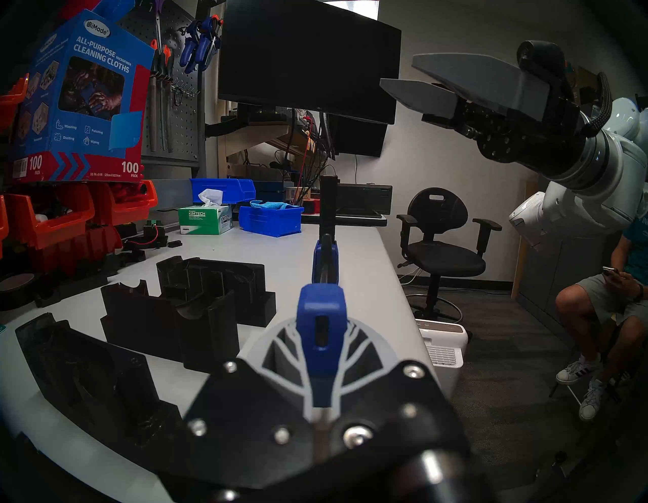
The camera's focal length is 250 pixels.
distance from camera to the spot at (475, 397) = 1170 millimetres
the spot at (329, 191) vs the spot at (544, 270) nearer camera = the spot at (329, 191)
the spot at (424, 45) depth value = 2113 millimetres
